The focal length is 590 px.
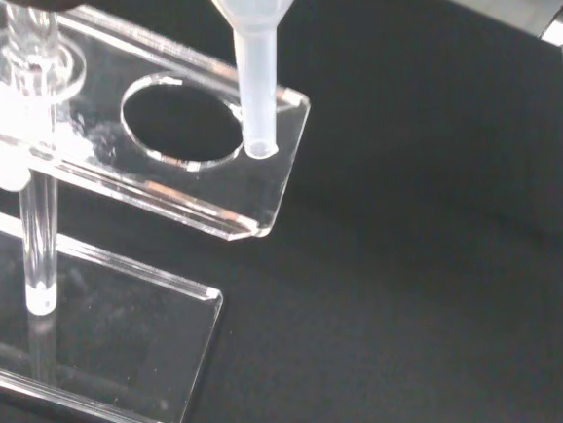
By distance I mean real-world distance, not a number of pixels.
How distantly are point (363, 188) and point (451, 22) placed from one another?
1.045 ft

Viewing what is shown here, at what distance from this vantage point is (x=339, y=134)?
52.9cm

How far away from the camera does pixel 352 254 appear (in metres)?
0.451

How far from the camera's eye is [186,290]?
1.283ft

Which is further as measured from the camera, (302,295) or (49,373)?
(302,295)

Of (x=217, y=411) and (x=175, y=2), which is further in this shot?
(x=175, y=2)

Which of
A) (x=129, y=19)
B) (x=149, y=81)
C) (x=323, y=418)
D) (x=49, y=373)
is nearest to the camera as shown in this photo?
(x=149, y=81)

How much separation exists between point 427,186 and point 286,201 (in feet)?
0.450

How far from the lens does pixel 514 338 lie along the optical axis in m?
0.449

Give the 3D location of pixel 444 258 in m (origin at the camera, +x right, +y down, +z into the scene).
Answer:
(0.131, 0.038, 0.477)

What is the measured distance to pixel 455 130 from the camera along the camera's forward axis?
582 millimetres

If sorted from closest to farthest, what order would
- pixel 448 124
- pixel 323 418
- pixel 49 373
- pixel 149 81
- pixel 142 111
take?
pixel 149 81
pixel 49 373
pixel 323 418
pixel 142 111
pixel 448 124

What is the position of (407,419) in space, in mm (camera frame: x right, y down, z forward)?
(81, 134, 384)

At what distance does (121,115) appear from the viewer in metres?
0.219

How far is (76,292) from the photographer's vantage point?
36.8cm

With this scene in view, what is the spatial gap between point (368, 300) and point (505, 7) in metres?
1.010

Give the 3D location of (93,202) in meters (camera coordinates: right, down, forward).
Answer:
(-0.129, -0.006, 0.414)

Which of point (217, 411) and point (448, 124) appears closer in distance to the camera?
point (217, 411)

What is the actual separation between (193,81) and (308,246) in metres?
0.225

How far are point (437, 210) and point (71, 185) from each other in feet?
0.966

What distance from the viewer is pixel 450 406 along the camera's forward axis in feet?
1.307

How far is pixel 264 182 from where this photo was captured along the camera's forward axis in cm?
21.6
